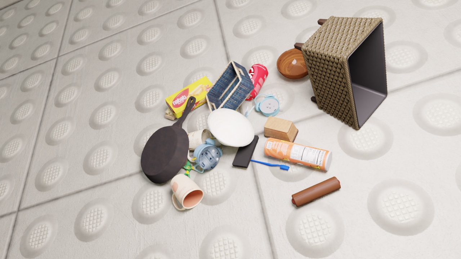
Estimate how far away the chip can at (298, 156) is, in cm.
107.3
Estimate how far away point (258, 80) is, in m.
1.267
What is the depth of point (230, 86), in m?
1.218
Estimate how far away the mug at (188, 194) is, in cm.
112.4
